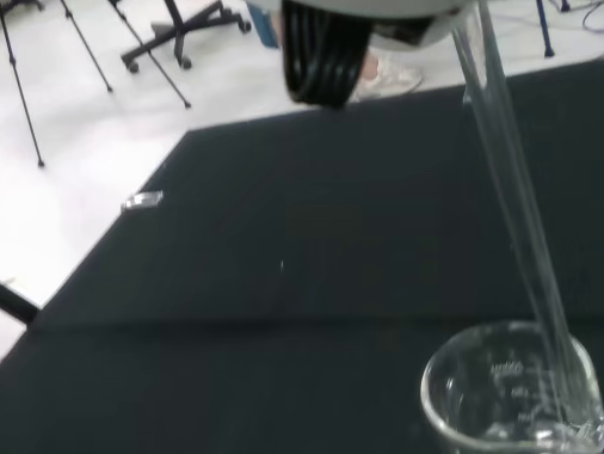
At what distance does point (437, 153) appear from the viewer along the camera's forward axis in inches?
25.30

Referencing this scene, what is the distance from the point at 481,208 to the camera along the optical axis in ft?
1.83

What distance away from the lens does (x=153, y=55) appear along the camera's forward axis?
3.62m

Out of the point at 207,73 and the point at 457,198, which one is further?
the point at 207,73

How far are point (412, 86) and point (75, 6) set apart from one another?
3540mm

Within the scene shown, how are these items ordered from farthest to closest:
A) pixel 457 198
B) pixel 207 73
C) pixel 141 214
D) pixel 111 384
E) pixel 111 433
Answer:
pixel 207 73 > pixel 141 214 > pixel 457 198 > pixel 111 384 > pixel 111 433

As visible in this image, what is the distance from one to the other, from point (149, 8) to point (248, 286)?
4.04 m

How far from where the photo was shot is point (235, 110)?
2783 millimetres

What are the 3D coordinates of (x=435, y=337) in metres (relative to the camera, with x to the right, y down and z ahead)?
(0.084, 0.070, 0.464)

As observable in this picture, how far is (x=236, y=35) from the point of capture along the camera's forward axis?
3.49 meters

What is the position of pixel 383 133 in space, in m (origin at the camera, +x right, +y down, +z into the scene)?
(0.079, -0.091, 0.704)

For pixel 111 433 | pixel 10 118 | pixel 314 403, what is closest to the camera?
pixel 314 403

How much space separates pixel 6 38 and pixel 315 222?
292.5 cm

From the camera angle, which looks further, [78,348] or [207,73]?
[207,73]

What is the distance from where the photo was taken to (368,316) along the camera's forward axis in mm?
501

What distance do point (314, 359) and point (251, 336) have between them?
0.06 metres

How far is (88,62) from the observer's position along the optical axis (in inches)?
155.71

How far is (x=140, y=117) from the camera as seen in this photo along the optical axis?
3.05m

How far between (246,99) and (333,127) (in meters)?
2.13

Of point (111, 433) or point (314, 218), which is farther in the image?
point (314, 218)

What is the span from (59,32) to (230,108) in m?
2.43

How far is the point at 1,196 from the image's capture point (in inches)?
112.27

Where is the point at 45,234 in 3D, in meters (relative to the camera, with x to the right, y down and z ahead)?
(-0.864, 0.026, 2.460)
